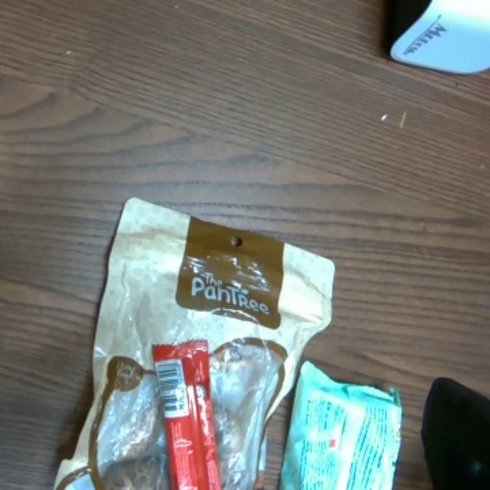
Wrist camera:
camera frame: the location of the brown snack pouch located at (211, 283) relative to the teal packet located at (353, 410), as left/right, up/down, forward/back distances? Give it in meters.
left by 0.015 meters, then up by 0.007 meters, then forward by 0.191 meters
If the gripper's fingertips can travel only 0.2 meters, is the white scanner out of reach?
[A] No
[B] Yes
[B] Yes
